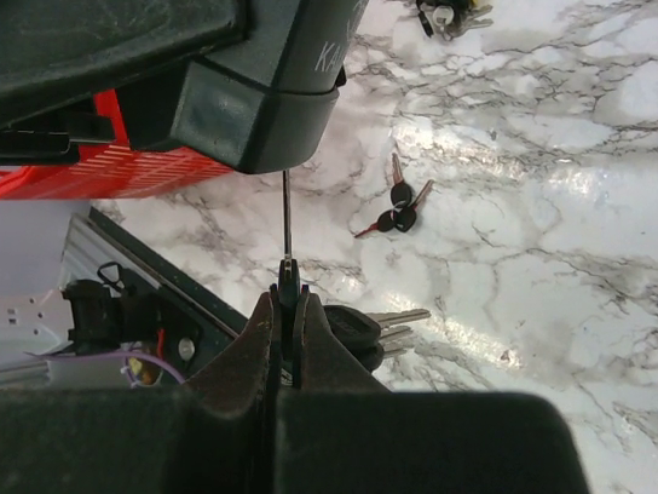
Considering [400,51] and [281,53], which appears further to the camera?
[400,51]

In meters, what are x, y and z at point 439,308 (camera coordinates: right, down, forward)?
(0.099, 0.054, 0.428)

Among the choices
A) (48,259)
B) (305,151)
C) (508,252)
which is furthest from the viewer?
(48,259)

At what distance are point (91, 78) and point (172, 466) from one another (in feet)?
0.238

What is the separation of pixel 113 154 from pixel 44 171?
6.7cm

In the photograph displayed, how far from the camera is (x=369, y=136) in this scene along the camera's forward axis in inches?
18.66

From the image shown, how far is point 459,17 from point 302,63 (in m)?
0.388

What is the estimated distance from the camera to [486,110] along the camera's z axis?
40.7 centimetres

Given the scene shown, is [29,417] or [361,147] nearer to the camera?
[29,417]

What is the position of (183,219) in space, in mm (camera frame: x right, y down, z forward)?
(-199, -37, 641)

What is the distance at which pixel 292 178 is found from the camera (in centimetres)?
53.1

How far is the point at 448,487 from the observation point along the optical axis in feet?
0.099

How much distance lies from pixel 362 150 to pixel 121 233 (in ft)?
1.462

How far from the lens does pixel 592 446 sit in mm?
358

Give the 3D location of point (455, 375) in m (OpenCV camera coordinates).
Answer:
(0.110, 0.112, 0.419)

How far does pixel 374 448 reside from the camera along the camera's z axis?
1.24 inches

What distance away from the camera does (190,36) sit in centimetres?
7.8

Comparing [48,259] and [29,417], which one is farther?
[48,259]

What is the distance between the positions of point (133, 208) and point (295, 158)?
676mm

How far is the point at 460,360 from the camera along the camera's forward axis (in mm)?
417

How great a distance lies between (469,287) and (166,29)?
37.3cm

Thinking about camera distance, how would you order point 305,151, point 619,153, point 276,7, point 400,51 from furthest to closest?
point 400,51 → point 619,153 → point 305,151 → point 276,7

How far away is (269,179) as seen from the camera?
1.807ft
